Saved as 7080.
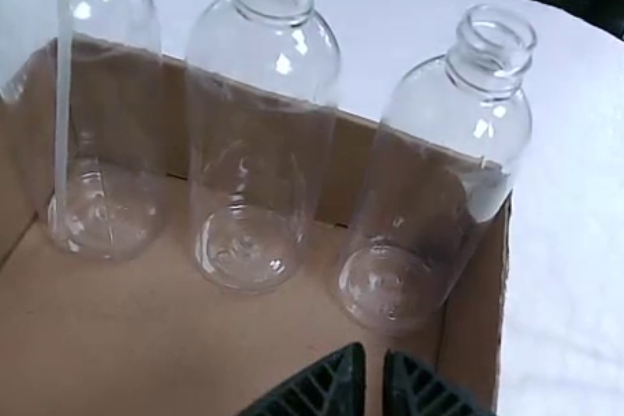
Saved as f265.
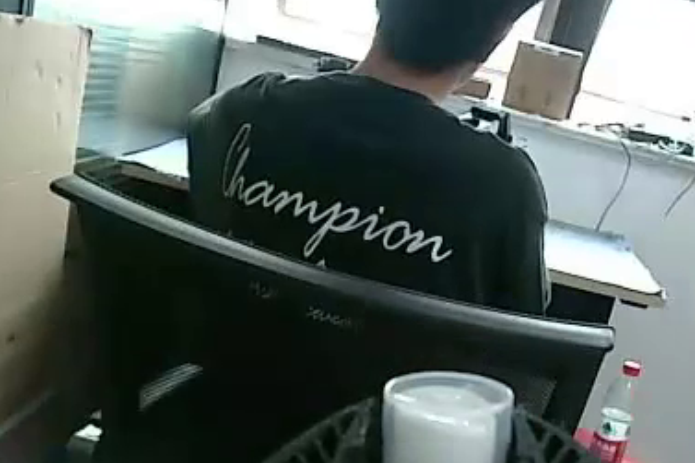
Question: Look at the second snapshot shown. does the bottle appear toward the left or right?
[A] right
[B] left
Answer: A

